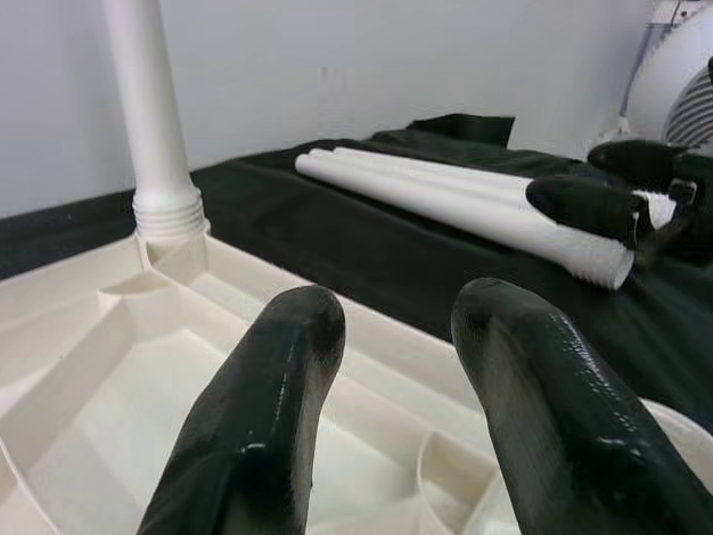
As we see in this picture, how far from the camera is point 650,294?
0.34 m

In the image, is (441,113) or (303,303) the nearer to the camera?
(303,303)

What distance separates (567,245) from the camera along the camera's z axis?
36.5 centimetres

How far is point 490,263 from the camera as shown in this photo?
0.38 m

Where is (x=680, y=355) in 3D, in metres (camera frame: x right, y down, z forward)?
(0.198, 0.054, 0.283)

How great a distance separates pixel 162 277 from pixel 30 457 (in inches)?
5.26

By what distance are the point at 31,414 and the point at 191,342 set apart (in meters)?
0.09

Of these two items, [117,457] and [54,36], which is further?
[54,36]

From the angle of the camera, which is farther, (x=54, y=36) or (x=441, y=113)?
(x=441, y=113)

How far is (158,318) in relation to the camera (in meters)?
0.29

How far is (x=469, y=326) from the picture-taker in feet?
0.30

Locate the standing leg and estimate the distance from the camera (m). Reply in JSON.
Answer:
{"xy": [150, 121], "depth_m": 0.324}

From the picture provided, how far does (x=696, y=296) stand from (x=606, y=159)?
0.14 meters

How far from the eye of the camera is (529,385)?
0.216 feet

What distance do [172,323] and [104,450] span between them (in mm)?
89

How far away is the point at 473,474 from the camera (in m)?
0.19

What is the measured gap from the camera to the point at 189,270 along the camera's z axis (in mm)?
333

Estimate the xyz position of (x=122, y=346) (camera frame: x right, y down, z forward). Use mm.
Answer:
(-136, 46, 269)
